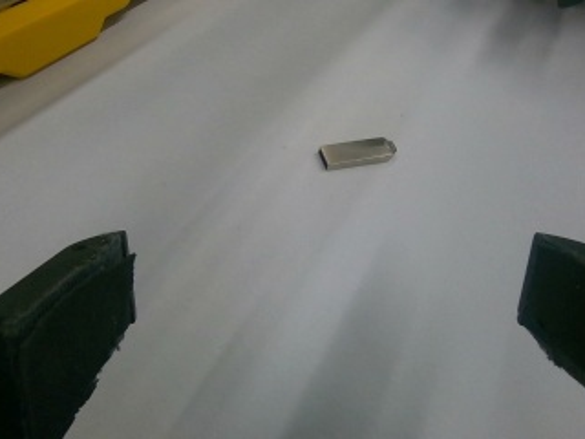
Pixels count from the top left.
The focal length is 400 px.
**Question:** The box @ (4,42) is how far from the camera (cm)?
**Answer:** 18.2cm

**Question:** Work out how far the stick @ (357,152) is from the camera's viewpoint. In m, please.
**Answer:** 0.195m

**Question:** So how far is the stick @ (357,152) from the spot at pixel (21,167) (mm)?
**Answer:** 152mm

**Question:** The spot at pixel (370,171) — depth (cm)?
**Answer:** 19.4cm

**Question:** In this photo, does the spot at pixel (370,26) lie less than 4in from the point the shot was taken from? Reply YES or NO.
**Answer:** NO

